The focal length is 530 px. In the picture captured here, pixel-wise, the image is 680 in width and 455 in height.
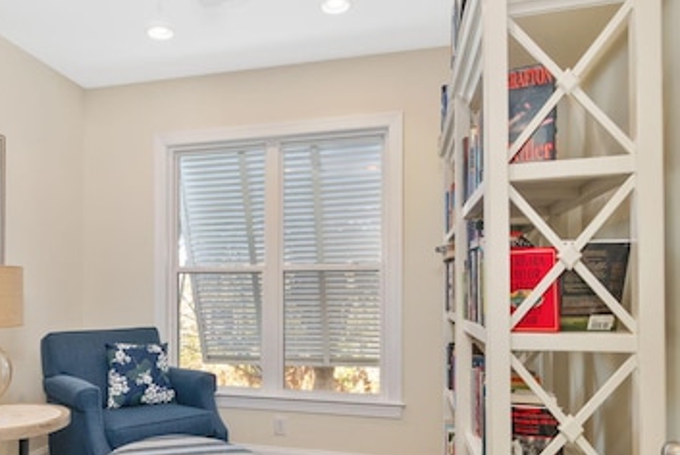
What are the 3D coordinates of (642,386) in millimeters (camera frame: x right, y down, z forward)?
(661, 367, 1309)

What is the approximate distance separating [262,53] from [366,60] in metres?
0.65

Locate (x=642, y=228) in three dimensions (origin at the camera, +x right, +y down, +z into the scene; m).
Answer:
(0.66, 0.01, 1.36)

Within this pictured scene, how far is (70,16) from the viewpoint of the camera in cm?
274

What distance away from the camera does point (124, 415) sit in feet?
8.43

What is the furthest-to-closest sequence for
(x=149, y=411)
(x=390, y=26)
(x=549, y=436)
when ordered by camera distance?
(x=390, y=26)
(x=149, y=411)
(x=549, y=436)

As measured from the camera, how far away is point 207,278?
142 inches

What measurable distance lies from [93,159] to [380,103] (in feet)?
6.65

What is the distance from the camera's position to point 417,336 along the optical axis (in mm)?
3298

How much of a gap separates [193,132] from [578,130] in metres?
2.46

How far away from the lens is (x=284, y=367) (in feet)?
11.3

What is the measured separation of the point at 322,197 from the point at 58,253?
1817 mm

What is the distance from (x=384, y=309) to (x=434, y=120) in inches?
46.0

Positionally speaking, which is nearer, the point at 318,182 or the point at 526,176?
the point at 526,176

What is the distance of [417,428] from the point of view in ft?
10.6

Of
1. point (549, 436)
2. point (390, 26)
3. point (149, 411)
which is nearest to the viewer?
point (549, 436)

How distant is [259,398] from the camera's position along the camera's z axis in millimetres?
3365

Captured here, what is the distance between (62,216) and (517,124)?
9.78ft

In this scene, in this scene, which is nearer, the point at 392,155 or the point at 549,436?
the point at 549,436

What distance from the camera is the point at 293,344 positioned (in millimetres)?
3469

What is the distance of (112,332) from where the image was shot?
304 cm

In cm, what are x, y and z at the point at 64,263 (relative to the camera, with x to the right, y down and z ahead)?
(-189, 24, 334)

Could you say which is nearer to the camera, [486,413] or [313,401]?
[486,413]
